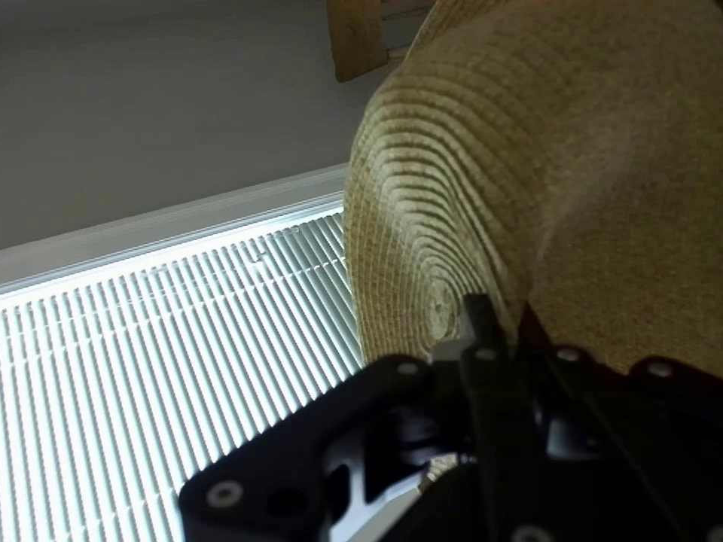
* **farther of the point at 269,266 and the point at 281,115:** the point at 281,115
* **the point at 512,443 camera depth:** 9 cm
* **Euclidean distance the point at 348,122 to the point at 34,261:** 80 cm
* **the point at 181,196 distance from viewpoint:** 126 cm
